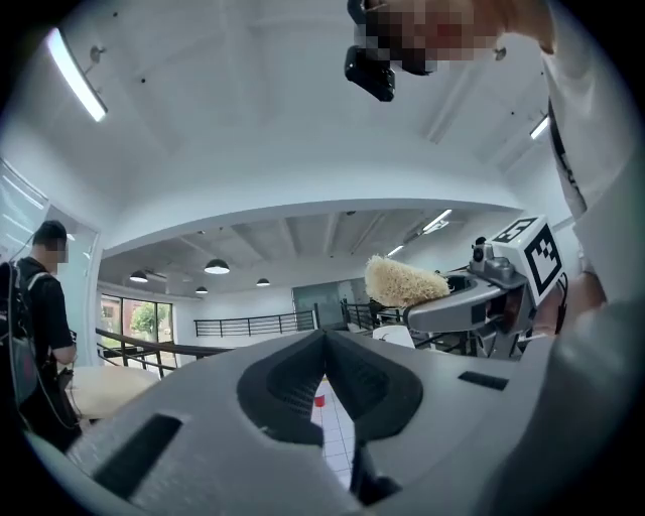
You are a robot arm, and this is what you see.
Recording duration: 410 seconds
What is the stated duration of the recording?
410 seconds.
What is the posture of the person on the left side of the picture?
The person is standing upright.
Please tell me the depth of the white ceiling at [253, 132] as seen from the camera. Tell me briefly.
Estimated at 1.6 m.
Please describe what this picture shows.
A wide-angle view from a gripper shows a bright white room with a railing and ceiling lights, a person in dark clothing standing on the left, and another gripper device on the right near a fluffy cream-coloured object.
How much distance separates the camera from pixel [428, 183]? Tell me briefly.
About 1.5 m.
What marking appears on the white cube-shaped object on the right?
Black-and-white square fiducial patterns.
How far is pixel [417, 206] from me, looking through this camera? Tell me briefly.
Around 1.6 m.
